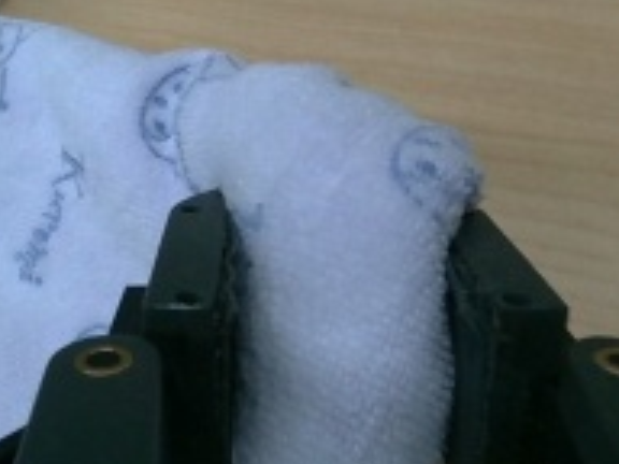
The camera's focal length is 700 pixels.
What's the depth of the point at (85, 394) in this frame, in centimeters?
6.3 cm
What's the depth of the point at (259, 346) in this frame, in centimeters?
8.6 cm
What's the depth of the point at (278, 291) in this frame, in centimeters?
8.7 cm
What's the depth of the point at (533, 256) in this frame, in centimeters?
16.5 cm
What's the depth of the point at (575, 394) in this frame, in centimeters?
6.9 cm
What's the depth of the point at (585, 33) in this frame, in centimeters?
19.6 cm
